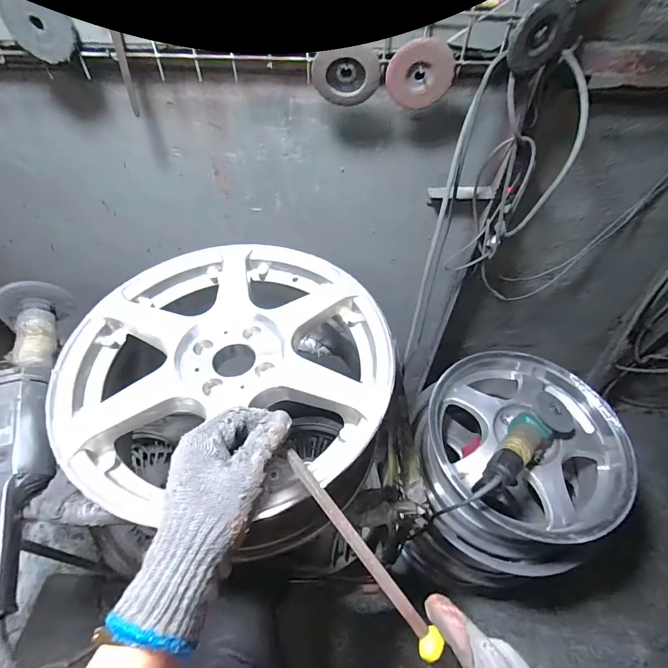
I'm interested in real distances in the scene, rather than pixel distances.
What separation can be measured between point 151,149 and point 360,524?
2.401ft

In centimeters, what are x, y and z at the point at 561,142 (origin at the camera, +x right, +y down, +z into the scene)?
(40.4, -34.0, 66.6)

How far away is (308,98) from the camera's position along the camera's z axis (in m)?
0.609

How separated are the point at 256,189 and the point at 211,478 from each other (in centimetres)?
62.6

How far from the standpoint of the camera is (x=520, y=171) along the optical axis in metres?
0.673

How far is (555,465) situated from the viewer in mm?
754

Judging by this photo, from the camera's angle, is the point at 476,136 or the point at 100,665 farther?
the point at 476,136

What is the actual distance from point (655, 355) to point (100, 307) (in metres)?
1.391

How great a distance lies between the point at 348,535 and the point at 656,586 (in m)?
1.327

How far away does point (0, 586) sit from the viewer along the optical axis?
0.484m

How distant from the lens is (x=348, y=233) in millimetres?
818

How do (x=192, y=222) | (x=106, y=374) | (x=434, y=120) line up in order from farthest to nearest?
(x=192, y=222), (x=434, y=120), (x=106, y=374)

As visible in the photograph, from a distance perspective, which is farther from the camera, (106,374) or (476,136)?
(476,136)

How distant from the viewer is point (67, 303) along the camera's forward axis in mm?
787

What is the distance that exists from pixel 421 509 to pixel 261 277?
0.451 m

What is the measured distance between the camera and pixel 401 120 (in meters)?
0.637

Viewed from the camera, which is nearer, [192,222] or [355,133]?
[355,133]

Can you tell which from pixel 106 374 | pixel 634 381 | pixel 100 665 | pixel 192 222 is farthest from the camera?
pixel 634 381

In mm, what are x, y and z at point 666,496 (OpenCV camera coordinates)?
(1007, 493, 1135)

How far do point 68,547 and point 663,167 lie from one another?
178.3 cm

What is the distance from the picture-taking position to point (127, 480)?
1.421 feet

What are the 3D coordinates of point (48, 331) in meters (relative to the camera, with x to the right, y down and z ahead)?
(-0.543, -0.005, 0.713)

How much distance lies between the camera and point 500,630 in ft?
3.477
